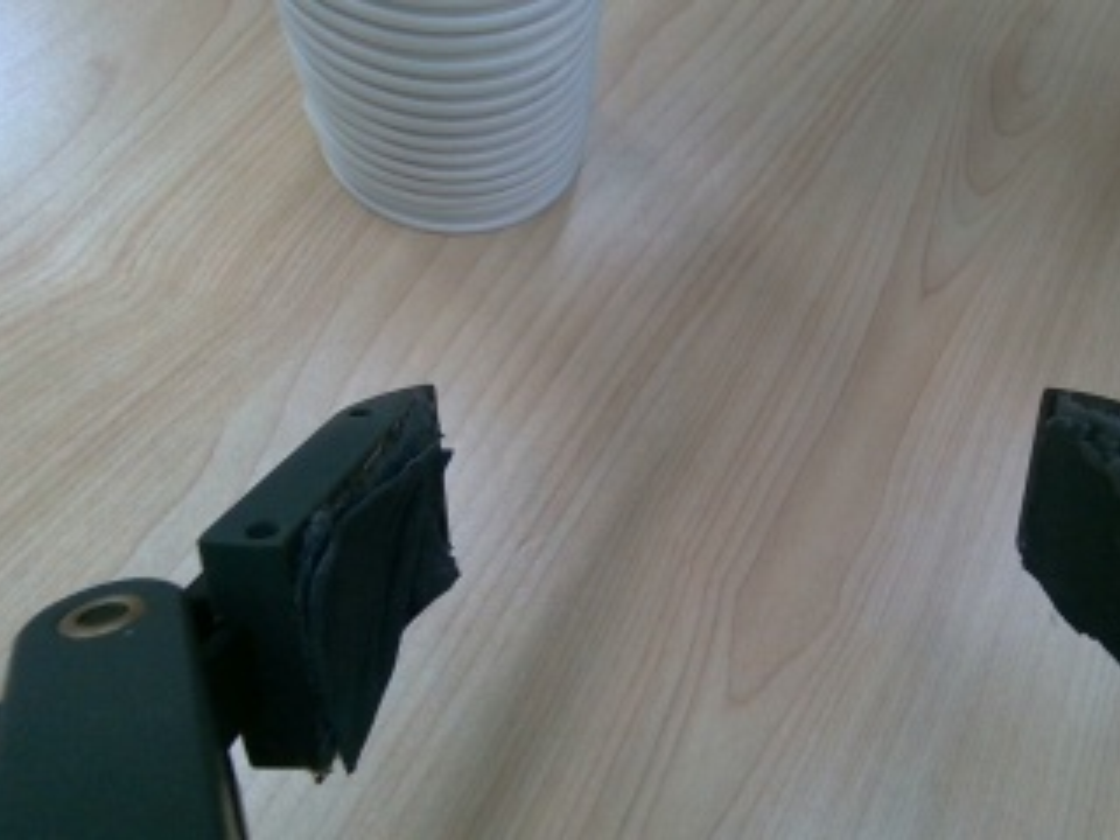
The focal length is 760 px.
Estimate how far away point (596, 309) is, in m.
0.198
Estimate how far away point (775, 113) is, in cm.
23.5
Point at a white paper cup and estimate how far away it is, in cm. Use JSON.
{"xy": [449, 82], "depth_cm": 15.5}
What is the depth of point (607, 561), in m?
0.174
